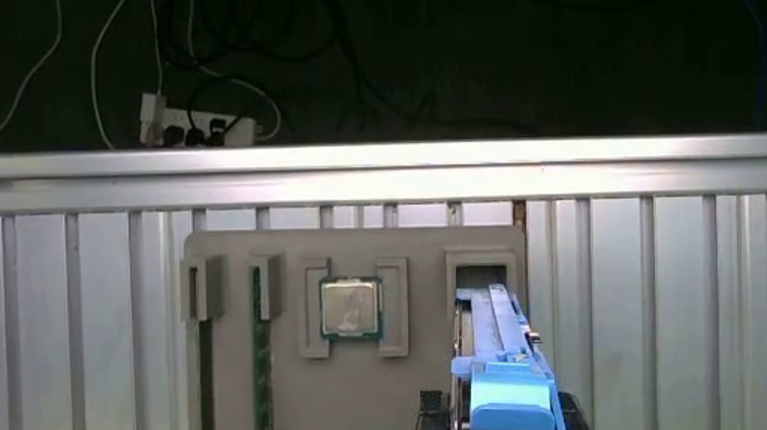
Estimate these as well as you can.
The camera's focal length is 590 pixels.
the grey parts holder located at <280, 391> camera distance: 14 inches
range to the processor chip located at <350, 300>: 14 inches
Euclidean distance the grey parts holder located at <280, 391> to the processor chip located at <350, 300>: 3 inches
